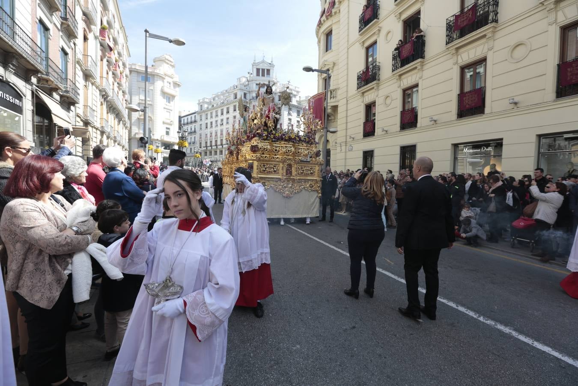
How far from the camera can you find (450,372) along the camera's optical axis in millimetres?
2688

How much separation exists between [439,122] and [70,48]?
19.0 m

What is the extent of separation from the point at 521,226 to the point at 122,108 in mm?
37151

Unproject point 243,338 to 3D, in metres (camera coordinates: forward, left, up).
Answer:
(3.22, 0.48, -1.54)

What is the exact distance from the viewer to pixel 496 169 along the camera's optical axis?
10.9 m

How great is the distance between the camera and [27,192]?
2.07 metres

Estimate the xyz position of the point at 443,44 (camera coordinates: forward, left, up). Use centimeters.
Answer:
(1309, -668, 640)

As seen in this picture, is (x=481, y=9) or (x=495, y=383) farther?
(x=481, y=9)

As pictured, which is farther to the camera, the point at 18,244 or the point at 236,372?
the point at 236,372

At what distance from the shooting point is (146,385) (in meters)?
1.77

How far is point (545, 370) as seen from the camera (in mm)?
2721

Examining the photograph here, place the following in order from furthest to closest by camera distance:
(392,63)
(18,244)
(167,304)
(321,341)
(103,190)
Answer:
1. (392,63)
2. (103,190)
3. (321,341)
4. (18,244)
5. (167,304)

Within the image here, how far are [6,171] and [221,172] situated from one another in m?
13.8

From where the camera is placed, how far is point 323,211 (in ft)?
37.0

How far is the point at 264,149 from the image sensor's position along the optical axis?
33.4 feet

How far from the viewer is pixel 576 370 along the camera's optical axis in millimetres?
2734

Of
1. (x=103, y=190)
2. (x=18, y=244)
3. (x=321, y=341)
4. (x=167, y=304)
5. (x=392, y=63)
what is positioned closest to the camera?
(x=167, y=304)

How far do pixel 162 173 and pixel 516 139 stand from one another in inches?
444

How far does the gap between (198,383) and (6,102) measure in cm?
1185

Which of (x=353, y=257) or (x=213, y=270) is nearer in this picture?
(x=213, y=270)

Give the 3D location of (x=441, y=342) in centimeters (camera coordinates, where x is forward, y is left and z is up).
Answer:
(317, -160, -157)

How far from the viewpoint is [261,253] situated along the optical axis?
404cm

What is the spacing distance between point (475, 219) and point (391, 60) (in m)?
11.3
